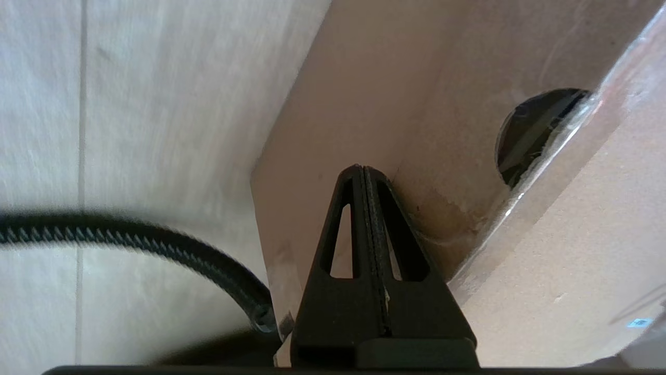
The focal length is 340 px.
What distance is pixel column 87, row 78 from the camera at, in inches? 7
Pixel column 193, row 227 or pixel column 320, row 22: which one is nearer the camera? pixel column 320, row 22
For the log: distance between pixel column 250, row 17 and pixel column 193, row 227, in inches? 7
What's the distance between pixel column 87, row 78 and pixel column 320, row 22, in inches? 5
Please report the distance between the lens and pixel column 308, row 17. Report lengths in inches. 8
